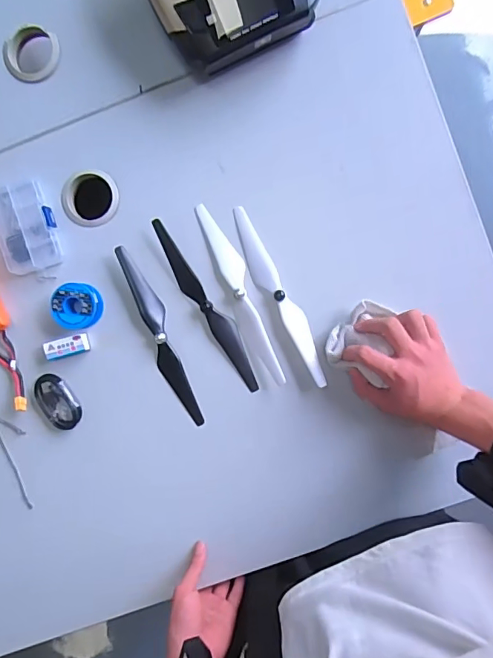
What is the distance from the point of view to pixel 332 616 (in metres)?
0.42

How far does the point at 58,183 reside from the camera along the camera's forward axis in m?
0.58

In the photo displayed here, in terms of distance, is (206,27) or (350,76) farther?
(350,76)

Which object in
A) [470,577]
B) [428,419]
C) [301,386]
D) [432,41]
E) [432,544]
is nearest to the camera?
[470,577]

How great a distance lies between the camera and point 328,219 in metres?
0.60

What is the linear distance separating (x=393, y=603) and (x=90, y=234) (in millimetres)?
512

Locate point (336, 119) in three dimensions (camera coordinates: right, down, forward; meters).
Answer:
(0.110, -0.254, 0.579)

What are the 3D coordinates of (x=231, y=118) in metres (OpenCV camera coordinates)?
(-0.018, -0.250, 0.566)

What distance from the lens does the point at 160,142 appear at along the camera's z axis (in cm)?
56.2

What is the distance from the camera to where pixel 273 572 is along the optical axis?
22.91 inches

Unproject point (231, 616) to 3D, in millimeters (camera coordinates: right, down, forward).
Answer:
(-18, 347, 576)

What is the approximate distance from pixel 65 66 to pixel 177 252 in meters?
0.26

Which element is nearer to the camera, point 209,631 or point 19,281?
point 209,631

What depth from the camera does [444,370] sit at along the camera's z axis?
1.764ft

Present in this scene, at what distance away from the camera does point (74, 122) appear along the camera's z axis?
22.25 inches

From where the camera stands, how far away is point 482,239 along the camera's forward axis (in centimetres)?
56.4

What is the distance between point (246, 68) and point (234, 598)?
64.9 centimetres

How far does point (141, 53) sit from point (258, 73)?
0.14 metres

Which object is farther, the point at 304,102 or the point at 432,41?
the point at 432,41

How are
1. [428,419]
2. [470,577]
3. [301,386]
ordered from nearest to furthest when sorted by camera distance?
[470,577], [428,419], [301,386]

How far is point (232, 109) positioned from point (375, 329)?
30.8cm

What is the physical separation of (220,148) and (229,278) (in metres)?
0.16

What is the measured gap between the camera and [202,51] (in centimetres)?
51.0
